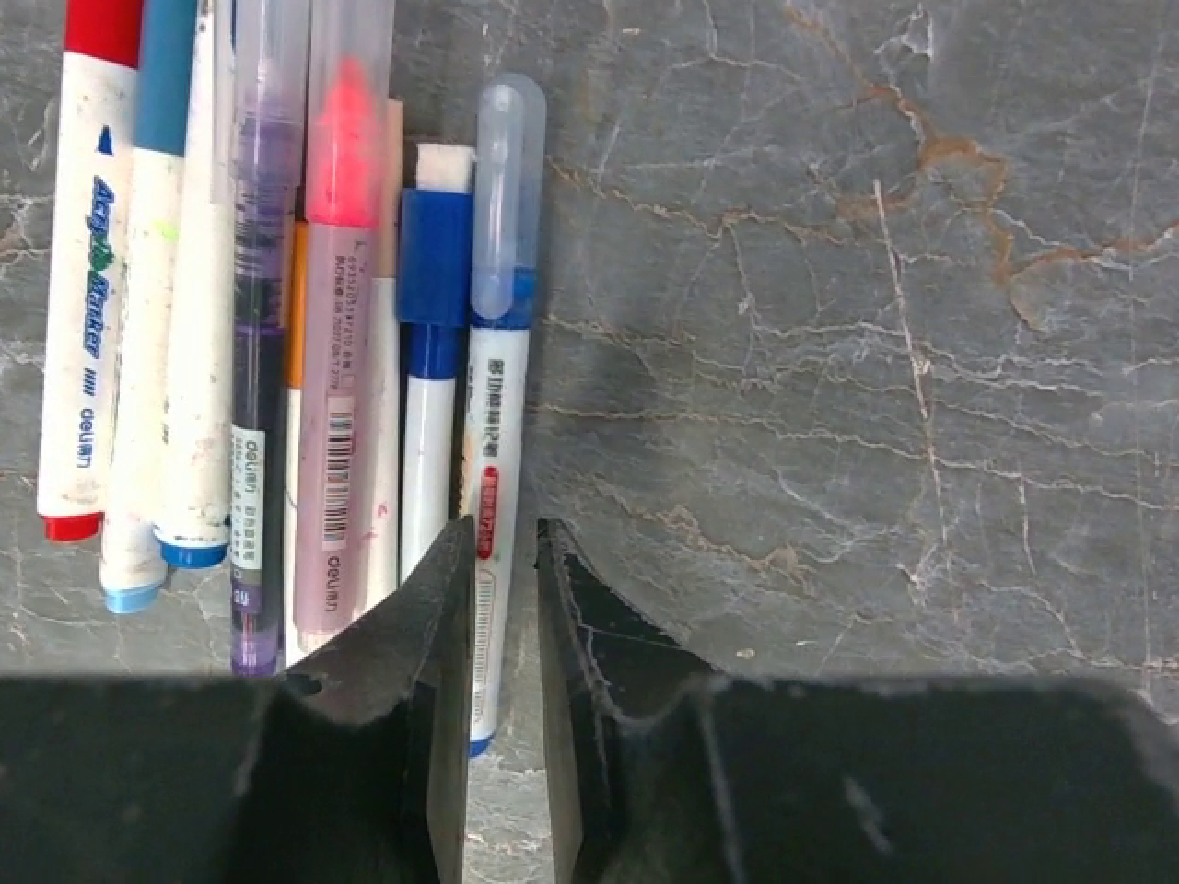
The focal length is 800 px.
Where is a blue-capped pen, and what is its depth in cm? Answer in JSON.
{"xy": [435, 203], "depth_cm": 13.7}
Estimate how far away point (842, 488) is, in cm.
15.9
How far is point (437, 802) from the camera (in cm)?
7.6
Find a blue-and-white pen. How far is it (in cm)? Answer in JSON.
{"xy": [511, 118], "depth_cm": 13.5}
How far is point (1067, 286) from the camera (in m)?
0.15
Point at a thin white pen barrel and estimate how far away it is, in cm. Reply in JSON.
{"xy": [500, 348], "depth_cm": 14.5}
